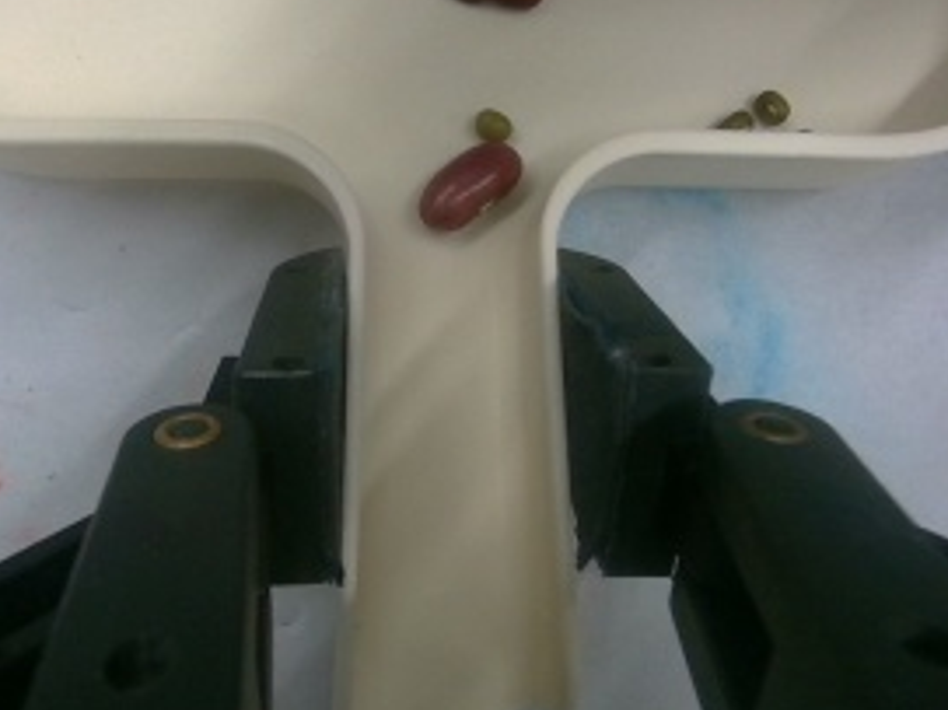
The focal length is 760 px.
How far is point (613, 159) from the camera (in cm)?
9.7
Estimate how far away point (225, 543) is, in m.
0.057
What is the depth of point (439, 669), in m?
0.099
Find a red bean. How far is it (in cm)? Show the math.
Pixel: (477, 180)
Edge pixels: (423, 220), (511, 152)
Apparent size = sqrt((511 - 423)^2 + (220 - 152)^2) = 111 px
True size: about 1.6 cm
Depth = focal length * true size / apparent size = 760 * 1.6 / 111 = 11.0 cm
